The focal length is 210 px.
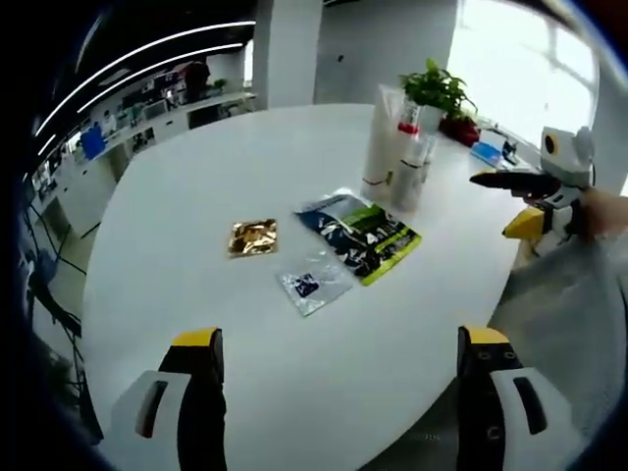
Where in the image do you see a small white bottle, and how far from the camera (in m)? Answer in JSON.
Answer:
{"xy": [410, 172], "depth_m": 0.273}

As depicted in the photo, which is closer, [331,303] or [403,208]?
[331,303]

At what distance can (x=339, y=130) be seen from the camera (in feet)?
2.034

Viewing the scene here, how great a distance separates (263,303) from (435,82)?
1.098 m

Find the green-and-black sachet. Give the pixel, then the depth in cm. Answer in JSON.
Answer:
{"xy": [365, 234], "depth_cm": 27.3}

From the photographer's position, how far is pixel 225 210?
0.294 m

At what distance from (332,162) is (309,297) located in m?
0.319

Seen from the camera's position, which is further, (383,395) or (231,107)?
(231,107)

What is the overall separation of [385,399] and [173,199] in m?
0.456

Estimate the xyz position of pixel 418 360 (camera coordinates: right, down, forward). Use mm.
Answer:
(81, 114, 165)

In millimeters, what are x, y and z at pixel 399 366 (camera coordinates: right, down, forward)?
(61, 116, 161)

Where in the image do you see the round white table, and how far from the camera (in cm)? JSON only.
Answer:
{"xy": [196, 216], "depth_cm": 28.1}

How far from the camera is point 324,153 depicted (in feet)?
1.511

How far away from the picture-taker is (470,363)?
0.215ft

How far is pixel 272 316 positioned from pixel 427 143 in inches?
11.56

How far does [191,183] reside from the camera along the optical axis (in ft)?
1.155

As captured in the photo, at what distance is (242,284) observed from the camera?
21.1cm

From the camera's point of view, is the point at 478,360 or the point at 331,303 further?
the point at 331,303

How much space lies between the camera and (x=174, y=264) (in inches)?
8.45

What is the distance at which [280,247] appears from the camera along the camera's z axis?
252 mm
